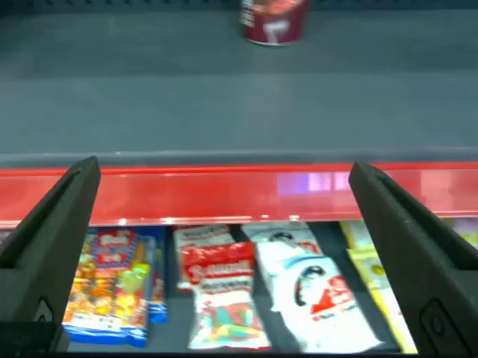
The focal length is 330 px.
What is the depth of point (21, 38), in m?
0.340
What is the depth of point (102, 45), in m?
0.325
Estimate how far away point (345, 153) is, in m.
0.209
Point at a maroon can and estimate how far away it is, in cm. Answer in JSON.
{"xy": [276, 20], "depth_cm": 30.8}
